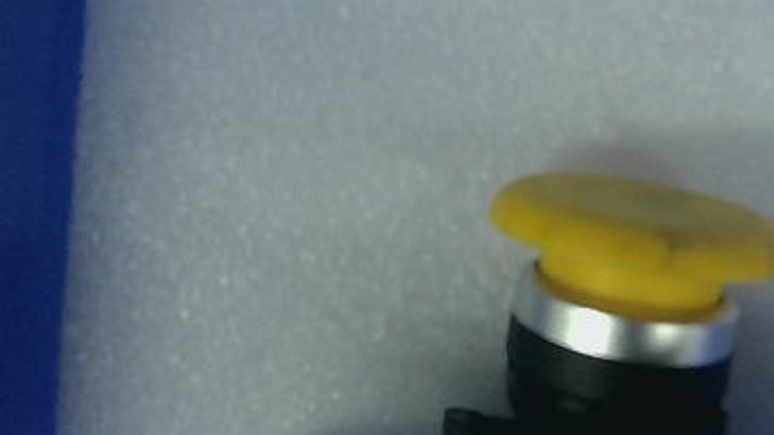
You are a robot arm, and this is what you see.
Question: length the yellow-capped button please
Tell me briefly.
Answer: My estimate is 3.7 cm.

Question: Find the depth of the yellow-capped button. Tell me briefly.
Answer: It's roughly 12.1 cm from the lens.

